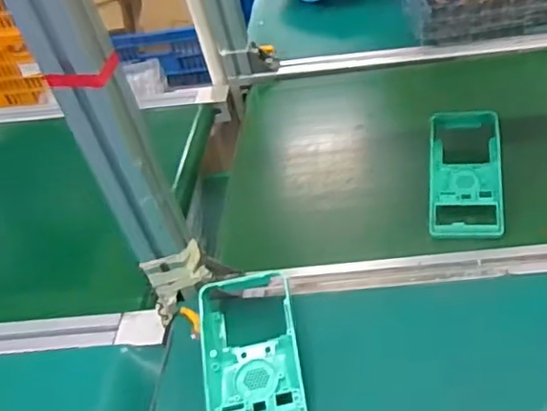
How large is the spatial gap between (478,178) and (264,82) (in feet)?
1.410

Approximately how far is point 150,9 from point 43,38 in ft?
5.714

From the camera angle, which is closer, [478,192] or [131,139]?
[131,139]

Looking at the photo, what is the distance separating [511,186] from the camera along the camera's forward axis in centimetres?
68.9

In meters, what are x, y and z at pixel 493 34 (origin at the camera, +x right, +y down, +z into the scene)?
(0.343, -0.267, 0.892)

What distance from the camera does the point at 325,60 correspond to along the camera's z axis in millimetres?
969

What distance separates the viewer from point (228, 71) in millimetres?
967

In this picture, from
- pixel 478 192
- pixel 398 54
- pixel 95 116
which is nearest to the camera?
pixel 95 116

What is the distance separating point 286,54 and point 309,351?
0.718 meters

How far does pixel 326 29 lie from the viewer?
44.56 inches

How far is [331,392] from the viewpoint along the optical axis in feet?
1.703

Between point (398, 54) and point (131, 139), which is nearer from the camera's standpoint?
point (131, 139)

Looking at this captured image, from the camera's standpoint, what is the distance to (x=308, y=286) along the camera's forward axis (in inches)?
24.03

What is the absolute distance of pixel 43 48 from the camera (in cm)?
46.1

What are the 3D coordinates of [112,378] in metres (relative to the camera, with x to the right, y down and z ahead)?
(-0.153, 0.169, 0.621)

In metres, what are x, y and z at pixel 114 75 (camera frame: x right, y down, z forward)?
(-0.120, -0.101, 0.492)

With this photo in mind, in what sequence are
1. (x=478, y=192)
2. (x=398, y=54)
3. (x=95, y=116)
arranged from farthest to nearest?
(x=398, y=54) → (x=478, y=192) → (x=95, y=116)

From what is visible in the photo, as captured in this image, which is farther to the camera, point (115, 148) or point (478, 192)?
point (478, 192)

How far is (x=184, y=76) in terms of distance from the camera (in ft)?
6.899

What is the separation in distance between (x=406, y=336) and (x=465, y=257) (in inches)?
4.66

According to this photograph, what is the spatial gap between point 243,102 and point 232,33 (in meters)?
0.111

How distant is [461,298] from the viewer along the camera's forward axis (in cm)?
55.6

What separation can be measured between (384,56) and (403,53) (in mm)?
31
